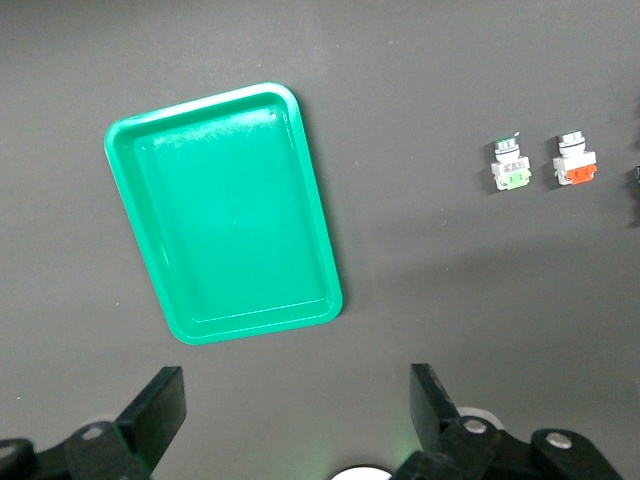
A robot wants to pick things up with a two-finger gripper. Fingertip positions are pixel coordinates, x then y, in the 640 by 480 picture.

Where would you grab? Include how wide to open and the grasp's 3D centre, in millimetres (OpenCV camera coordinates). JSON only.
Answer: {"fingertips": [[483, 168], [530, 156]], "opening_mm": 60, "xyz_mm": [238, -106, 499]}

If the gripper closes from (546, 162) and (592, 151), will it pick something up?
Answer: Yes

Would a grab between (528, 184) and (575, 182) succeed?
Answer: No

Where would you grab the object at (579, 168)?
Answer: [[552, 129], [579, 186]]

